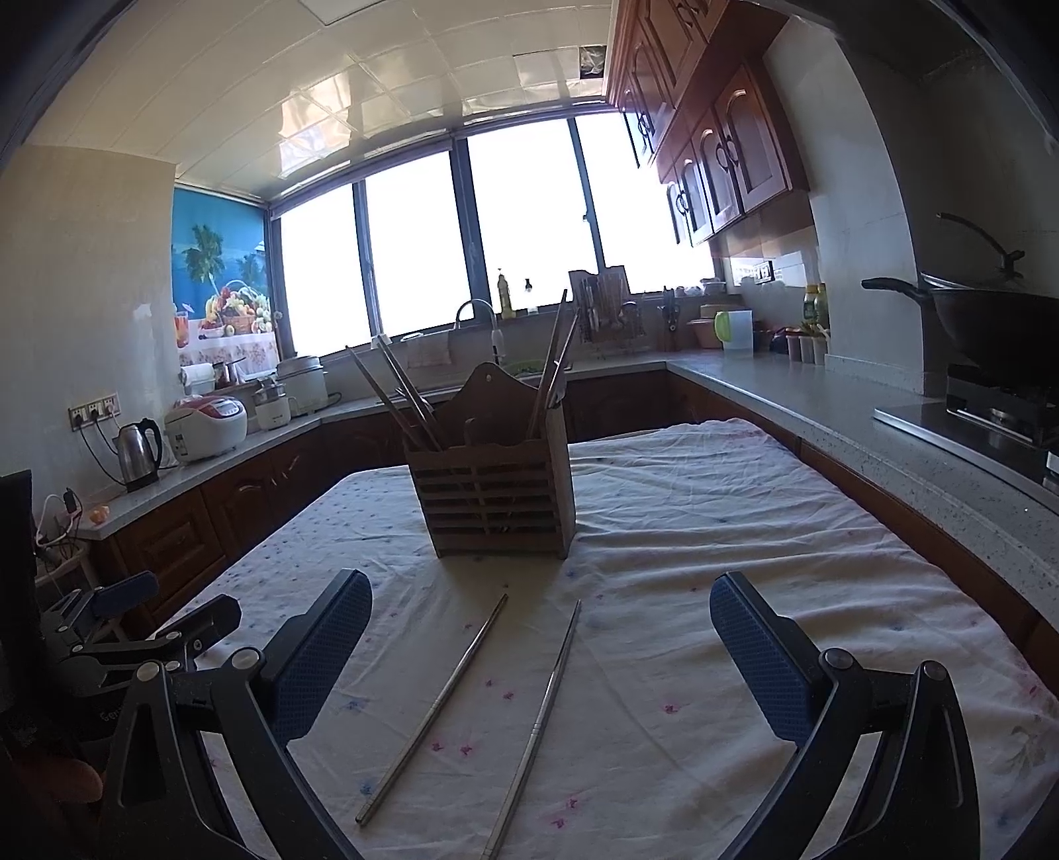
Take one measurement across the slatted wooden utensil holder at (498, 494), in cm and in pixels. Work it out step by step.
Physical size ≈ 18.9 cm
Edges: (476, 368), (499, 554)
Size in pixels = √((499 - 476)² + (554 - 368)²) = 187 px
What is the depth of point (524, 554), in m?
0.390
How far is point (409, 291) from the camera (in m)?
2.114
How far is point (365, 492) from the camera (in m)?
0.656
